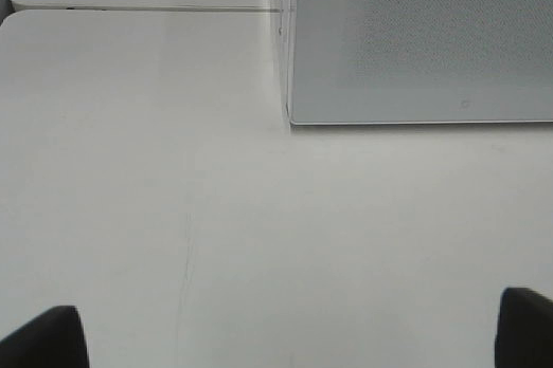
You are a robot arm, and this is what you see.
| TCP lateral offset to the microwave at pixel (382, 49) | right by 3.4 inches |
| tool tip to the microwave at pixel (382, 49) along axis | 15.7 inches |
